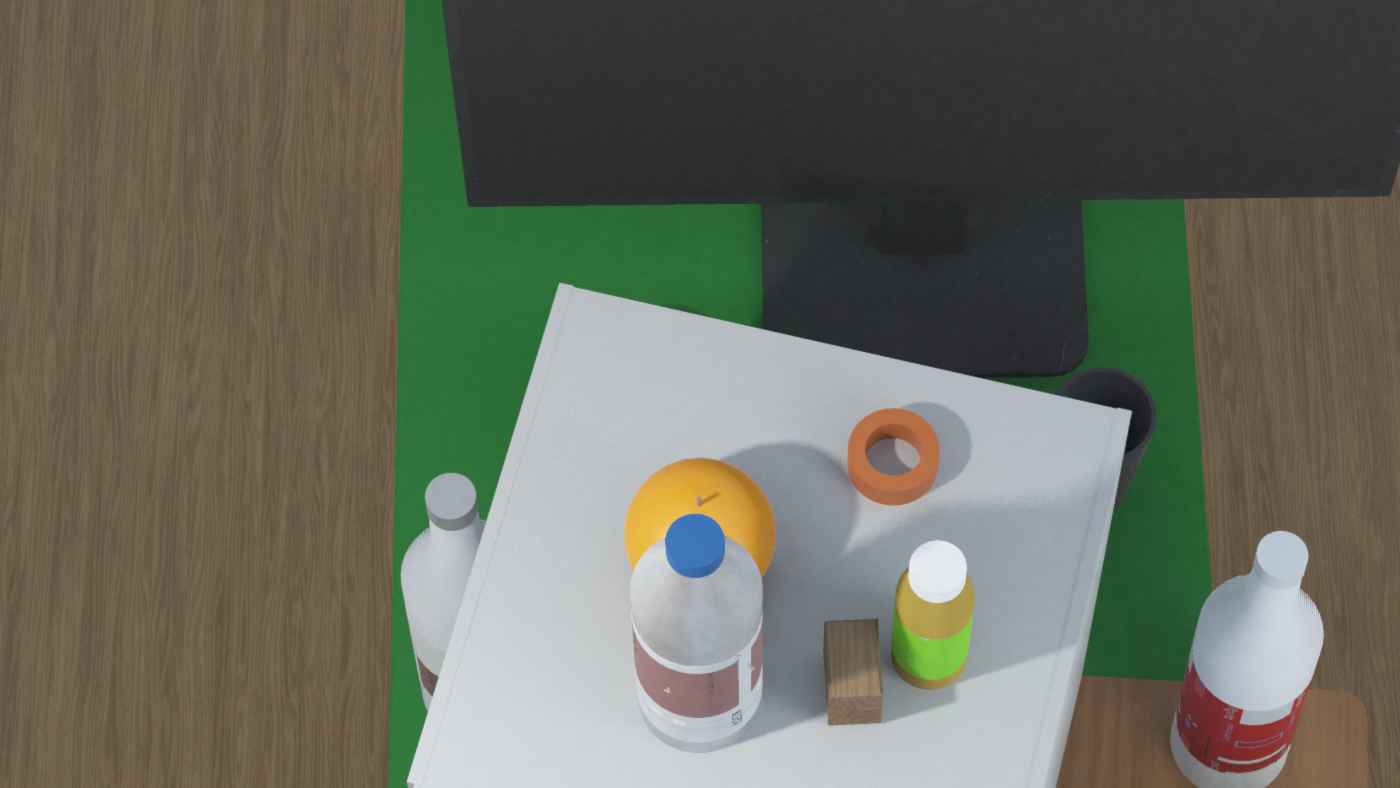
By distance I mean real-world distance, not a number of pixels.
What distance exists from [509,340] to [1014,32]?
18.09 inches

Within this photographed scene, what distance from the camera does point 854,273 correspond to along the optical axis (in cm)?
283.6

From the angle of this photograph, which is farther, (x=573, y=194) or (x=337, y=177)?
(x=337, y=177)

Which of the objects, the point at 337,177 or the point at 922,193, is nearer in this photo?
the point at 922,193

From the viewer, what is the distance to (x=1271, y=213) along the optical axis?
3.876 meters

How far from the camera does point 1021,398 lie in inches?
92.65

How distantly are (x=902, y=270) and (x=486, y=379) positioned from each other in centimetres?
29.3

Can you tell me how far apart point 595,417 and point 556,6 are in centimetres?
30.6

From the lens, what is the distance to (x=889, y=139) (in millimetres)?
2678

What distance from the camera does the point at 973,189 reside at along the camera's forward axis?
273.9 cm

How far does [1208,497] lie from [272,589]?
84.5 cm

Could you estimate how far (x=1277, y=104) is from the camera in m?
2.640

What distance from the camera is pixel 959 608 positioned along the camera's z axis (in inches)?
86.44

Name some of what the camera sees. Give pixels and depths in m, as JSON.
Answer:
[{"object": "block", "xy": [852, 672], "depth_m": 2.234}, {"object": "monitor", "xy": [924, 138], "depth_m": 2.677}]

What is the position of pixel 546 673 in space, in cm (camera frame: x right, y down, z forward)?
(-8.4, 15.3, 228.3)

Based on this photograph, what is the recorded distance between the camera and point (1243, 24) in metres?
2.552

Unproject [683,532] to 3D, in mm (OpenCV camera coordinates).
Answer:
(-8, 70, 2092)
